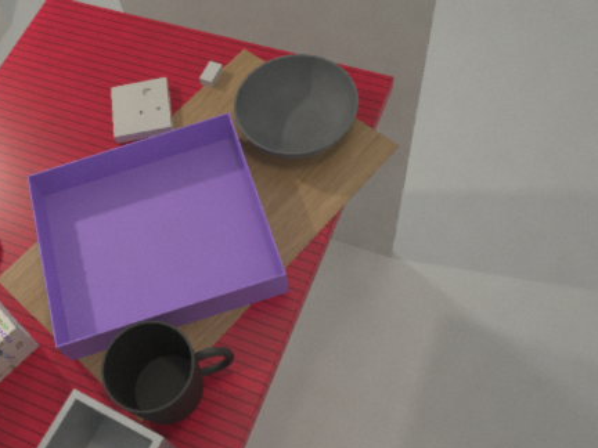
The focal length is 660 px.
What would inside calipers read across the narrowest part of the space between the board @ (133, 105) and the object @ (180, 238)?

37 millimeters.

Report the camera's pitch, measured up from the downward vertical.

29°.

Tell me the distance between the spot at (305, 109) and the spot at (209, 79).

146 millimeters.

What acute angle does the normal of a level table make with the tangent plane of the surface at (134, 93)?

89°.

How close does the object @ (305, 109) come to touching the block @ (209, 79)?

65 millimeters.

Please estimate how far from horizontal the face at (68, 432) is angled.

90°.

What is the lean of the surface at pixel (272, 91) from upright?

52°.

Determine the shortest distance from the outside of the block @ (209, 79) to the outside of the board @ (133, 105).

47 millimeters.

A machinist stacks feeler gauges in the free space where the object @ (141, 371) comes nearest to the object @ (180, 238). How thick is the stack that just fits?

23 millimeters.

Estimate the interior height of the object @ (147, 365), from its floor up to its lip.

93 millimeters.

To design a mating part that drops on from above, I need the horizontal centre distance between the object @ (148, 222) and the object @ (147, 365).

196 millimeters.

